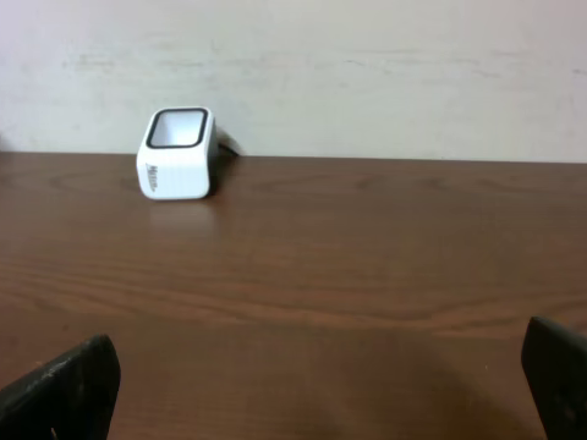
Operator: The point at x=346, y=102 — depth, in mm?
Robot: It's 550mm away.
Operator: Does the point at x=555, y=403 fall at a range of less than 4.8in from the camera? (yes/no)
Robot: Yes
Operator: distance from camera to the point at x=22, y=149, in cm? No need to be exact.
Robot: I'd estimate 67cm.
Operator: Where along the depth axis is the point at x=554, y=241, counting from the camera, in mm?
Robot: I'd say 395mm.
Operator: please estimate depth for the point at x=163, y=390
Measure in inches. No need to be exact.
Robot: Somewhere near 11in.
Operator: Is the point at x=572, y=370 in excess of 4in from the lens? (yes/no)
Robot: No
